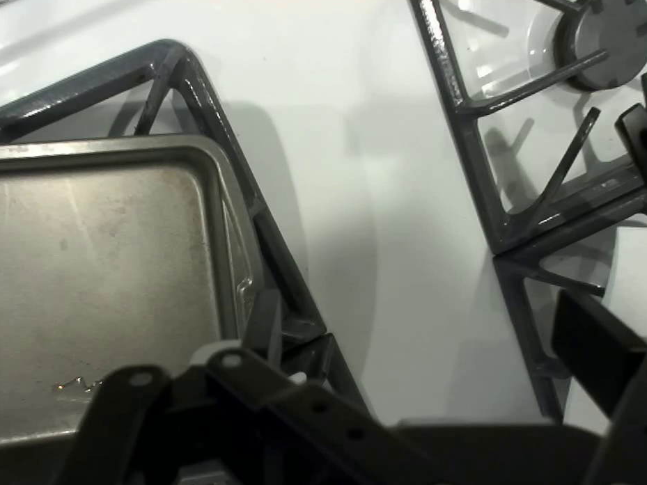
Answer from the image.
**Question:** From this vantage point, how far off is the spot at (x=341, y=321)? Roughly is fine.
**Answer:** 0.40 m

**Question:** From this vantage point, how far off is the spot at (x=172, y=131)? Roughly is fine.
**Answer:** 0.34 m

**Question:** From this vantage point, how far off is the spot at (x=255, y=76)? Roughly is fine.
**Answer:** 0.34 m

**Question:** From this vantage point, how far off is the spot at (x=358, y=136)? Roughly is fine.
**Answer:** 0.36 m

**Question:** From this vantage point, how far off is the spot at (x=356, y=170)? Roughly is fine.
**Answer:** 0.36 m

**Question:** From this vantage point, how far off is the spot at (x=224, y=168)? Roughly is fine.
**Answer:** 0.27 m

